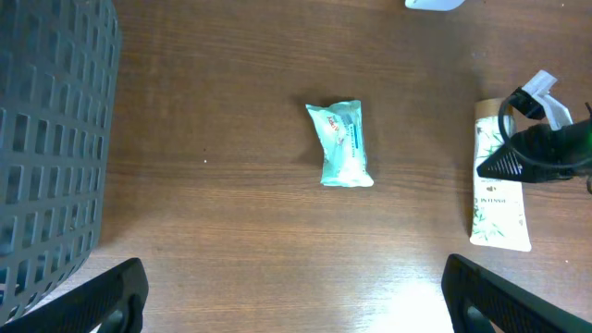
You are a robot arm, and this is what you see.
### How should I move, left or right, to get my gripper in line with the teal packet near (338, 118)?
right

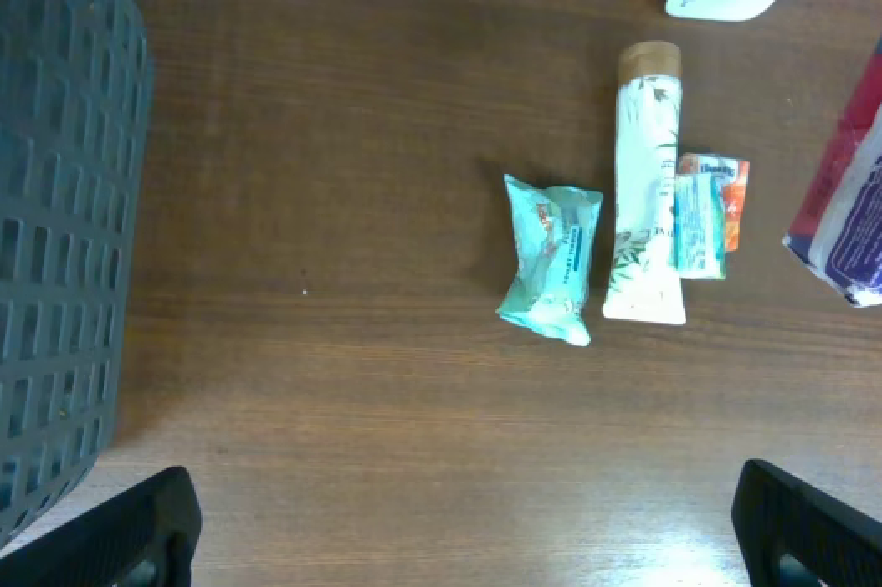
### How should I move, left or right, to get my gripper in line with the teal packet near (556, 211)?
right

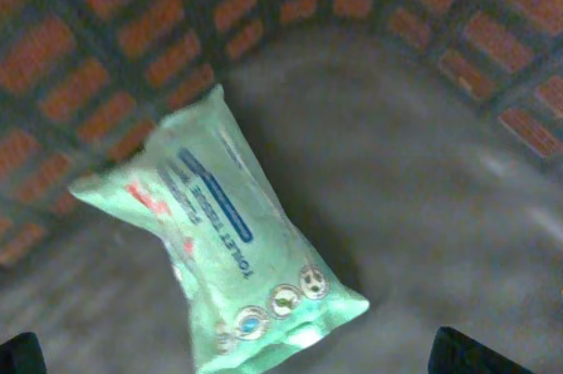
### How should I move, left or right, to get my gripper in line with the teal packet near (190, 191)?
left

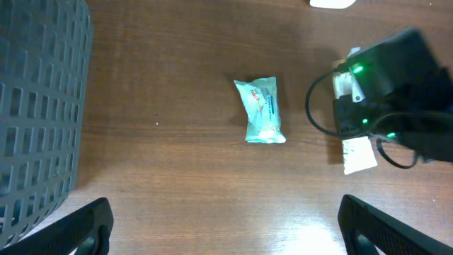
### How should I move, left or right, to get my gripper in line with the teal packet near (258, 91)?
right

